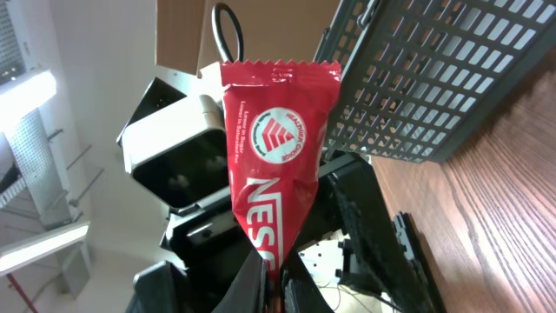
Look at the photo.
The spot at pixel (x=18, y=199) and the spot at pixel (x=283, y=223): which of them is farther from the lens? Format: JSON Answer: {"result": "spot at pixel (x=18, y=199)"}
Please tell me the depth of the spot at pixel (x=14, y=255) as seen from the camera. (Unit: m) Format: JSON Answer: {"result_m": 1.845}
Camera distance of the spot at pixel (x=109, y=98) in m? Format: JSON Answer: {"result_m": 2.768}
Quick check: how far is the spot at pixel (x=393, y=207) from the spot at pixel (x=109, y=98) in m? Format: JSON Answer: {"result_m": 2.928}
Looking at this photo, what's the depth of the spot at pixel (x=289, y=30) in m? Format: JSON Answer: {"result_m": 0.881}
